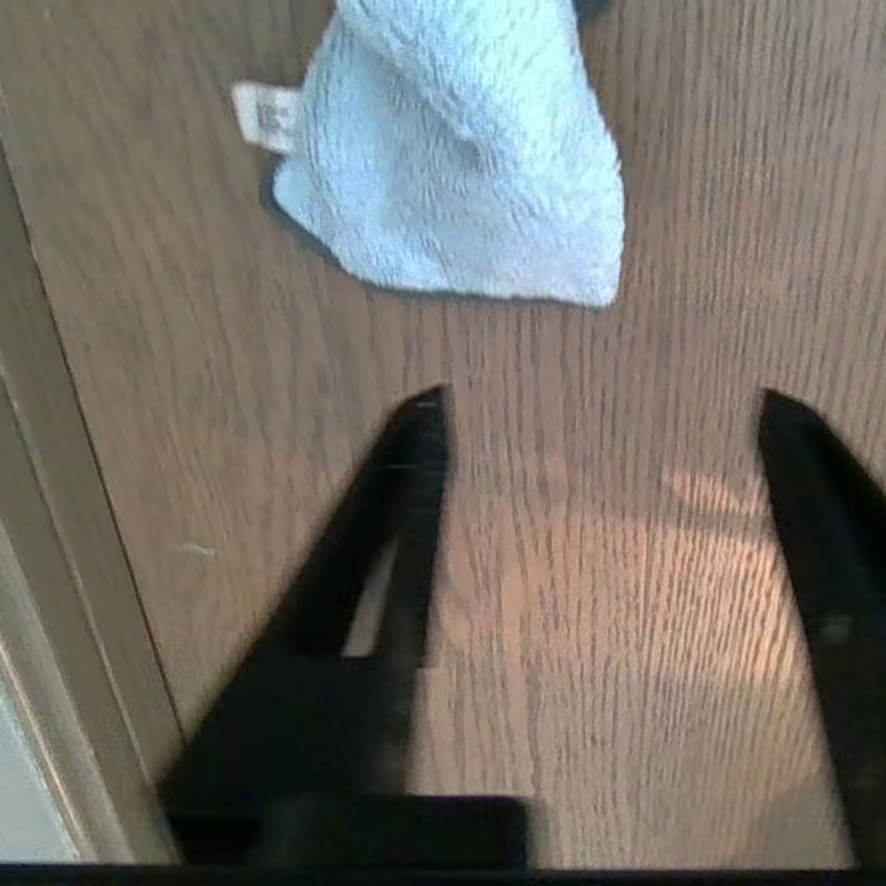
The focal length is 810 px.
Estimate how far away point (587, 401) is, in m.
0.326
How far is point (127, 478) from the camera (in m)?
0.359
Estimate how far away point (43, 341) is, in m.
0.318
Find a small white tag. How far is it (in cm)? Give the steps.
Position in the image: (266, 113)
Endpoints: (258, 145), (266, 84)
Apparent size = sqrt((266 - 258)^2 + (145 - 84)^2) = 62 px
True size: about 2.0 cm
Depth = focal length * true size / apparent size = 810 * 2.0 / 62 = 26.1 cm
